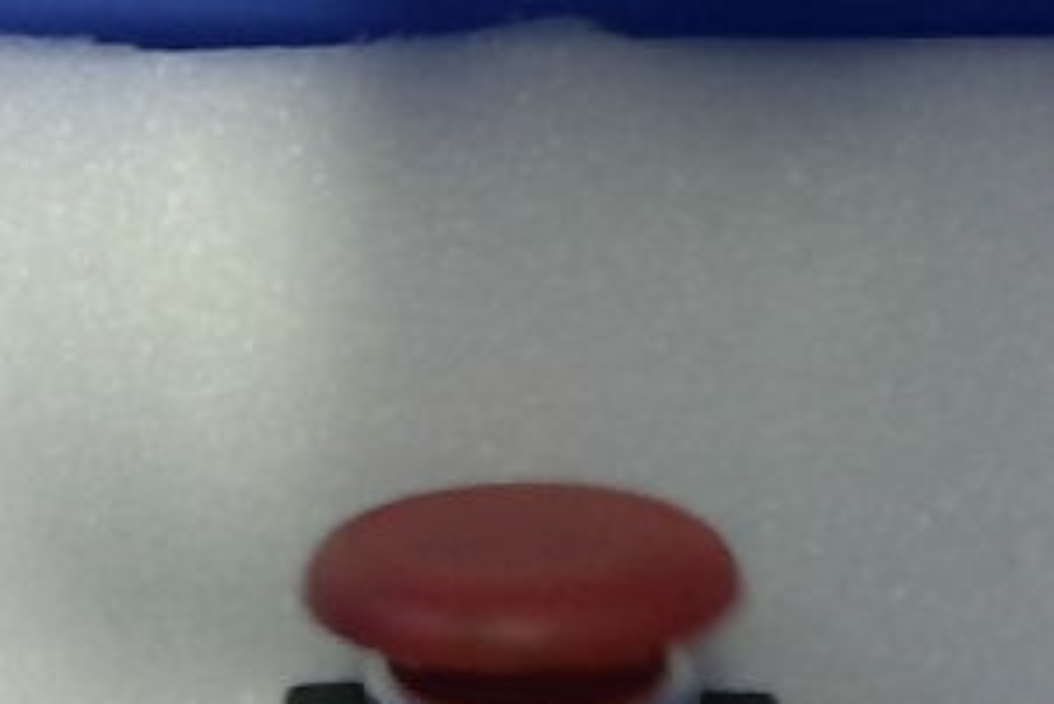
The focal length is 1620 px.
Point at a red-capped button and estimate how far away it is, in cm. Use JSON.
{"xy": [516, 590], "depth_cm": 13.7}
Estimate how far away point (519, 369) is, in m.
0.17
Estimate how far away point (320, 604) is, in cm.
14.5
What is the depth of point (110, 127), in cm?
16.4
